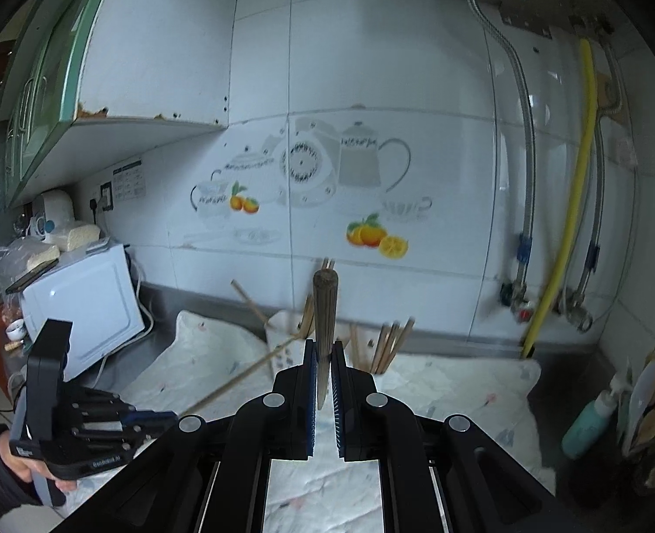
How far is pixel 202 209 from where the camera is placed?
50.2 cm

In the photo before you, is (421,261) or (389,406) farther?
(421,261)

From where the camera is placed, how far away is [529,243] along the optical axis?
1.004ft

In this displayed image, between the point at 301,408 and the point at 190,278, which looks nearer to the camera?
the point at 301,408

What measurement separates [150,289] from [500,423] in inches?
34.19

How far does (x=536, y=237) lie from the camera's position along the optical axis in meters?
0.329

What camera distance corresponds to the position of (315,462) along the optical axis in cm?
30.5

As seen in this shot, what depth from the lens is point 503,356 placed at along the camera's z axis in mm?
377

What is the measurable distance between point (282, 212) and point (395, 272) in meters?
0.216

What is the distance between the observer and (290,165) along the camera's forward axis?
1.381 feet

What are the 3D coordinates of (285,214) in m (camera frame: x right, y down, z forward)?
(-0.071, -0.090, 0.452)

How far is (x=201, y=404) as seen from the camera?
0.382 meters

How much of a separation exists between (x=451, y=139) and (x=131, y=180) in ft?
2.392

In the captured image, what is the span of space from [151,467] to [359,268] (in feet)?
1.364

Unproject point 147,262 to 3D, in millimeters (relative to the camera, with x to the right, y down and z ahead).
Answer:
(-492, -17, 617)

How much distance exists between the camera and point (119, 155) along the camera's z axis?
45.0cm

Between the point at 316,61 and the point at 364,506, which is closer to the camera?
the point at 364,506
